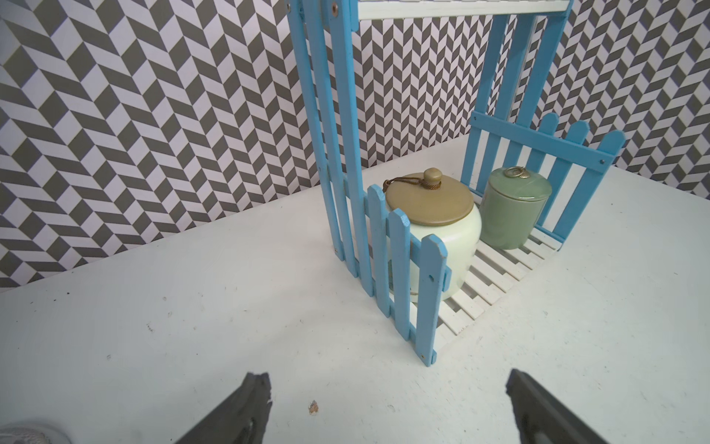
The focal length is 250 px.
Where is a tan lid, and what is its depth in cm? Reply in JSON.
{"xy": [435, 205], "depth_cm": 27.7}
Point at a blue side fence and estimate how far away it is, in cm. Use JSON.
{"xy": [319, 14], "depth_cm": 17.9}
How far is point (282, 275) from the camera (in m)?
0.367
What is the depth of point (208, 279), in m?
0.366
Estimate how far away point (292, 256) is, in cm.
39.4
